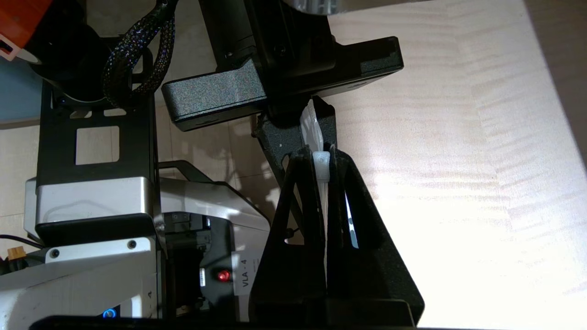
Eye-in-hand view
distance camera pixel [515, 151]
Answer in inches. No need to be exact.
10in.
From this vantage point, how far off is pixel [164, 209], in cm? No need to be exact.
73cm.
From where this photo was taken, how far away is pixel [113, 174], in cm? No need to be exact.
41cm.
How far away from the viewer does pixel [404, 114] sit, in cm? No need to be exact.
26cm.
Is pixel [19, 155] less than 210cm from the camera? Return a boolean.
True
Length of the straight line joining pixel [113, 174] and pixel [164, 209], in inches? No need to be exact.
14in.
